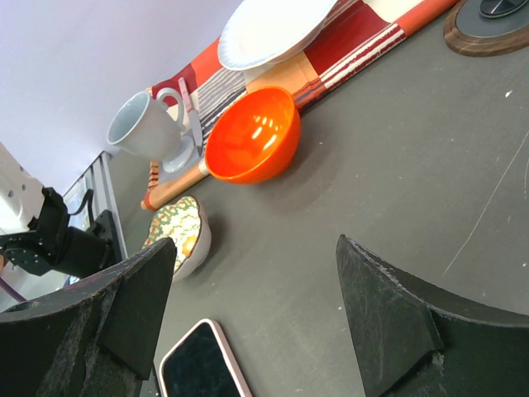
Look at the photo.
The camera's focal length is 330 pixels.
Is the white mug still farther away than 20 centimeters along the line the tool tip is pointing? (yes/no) Yes
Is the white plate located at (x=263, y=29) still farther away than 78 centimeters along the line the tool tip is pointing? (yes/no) No
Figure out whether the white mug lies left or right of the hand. Left
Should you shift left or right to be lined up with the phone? Left
